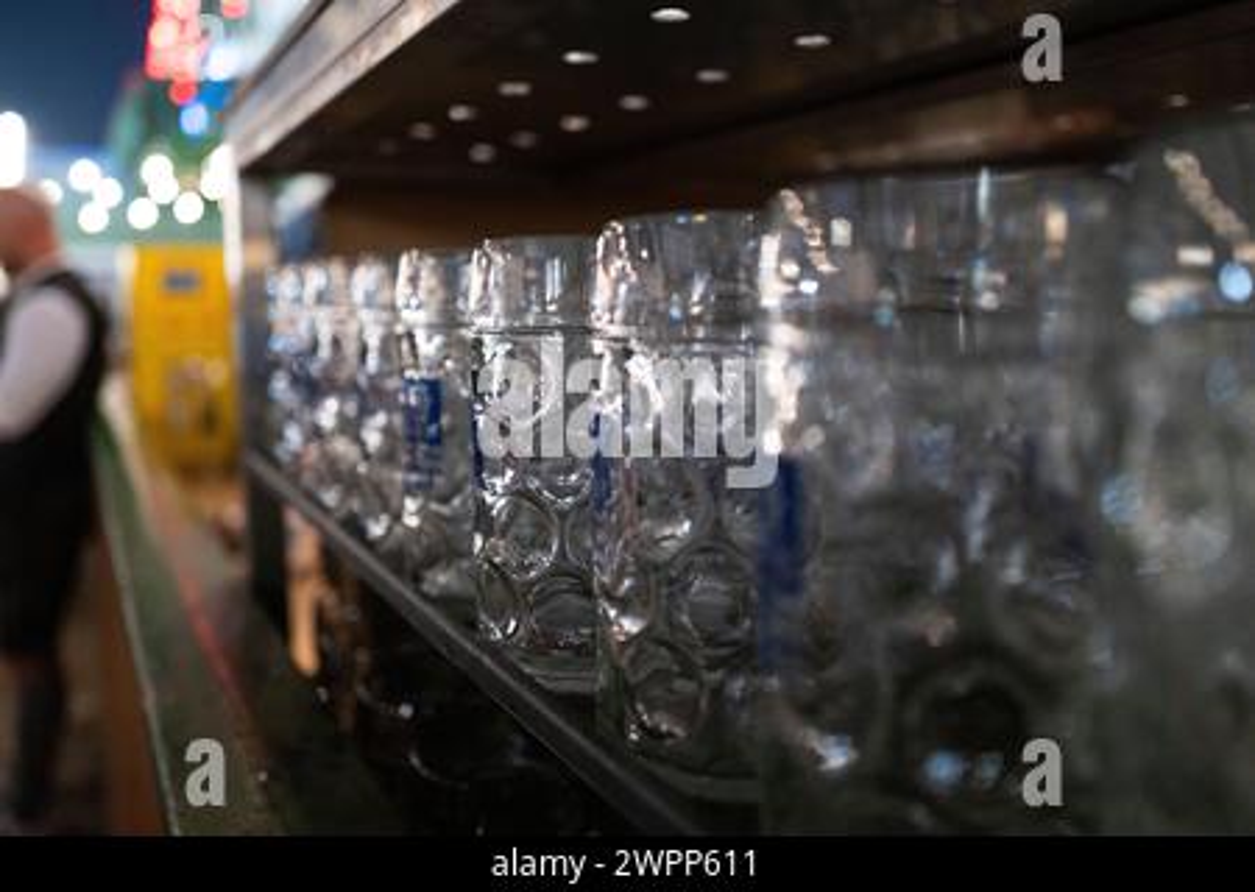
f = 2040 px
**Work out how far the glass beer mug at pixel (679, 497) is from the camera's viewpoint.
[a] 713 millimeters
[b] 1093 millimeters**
[a]

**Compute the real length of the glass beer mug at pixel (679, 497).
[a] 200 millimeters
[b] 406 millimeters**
[a]

